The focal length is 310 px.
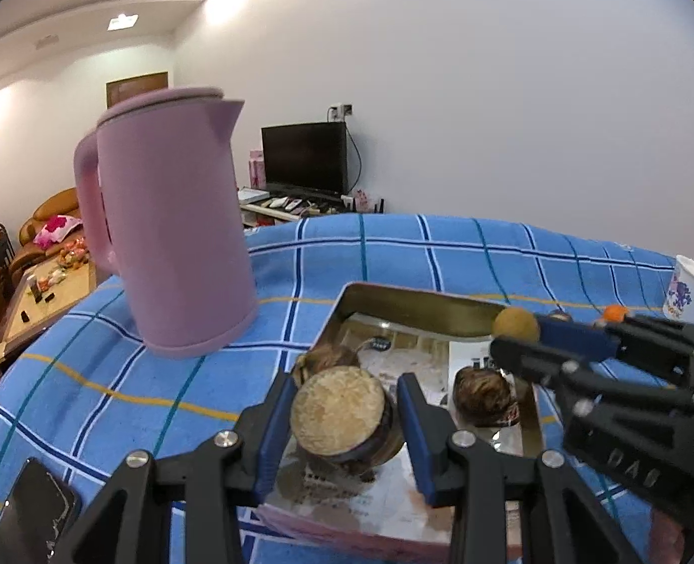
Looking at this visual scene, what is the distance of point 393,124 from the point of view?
1482 millimetres

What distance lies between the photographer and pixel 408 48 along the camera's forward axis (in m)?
1.226

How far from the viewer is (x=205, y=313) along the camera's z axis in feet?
0.803

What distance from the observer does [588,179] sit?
943 mm

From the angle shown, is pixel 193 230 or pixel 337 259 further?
pixel 337 259

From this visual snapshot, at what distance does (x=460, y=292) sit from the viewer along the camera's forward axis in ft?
1.031

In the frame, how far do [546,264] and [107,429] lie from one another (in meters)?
0.507

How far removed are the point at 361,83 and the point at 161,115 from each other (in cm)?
168.6

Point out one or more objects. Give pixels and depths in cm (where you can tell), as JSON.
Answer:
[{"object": "mug", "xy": [688, 290]}, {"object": "halved dark-skinned fruit", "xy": [337, 420], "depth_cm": 9.8}, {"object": "open metal tin", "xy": [415, 300], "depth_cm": 26.1}, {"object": "phone", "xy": [29, 528]}, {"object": "pink kettle", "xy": [174, 232], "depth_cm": 20.8}]

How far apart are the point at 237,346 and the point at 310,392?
17.8 centimetres

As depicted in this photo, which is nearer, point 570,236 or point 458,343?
point 458,343

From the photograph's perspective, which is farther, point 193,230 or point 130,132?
point 193,230

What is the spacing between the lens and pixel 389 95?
1.420m

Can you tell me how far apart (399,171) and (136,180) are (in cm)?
155.3

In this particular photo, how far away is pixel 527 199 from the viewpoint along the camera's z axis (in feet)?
3.868

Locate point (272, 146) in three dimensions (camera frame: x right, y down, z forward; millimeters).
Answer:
(-516, -947, 1943)

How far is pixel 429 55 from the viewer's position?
3.875ft

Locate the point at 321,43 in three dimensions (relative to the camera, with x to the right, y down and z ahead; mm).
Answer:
(-162, -1537, 1526)
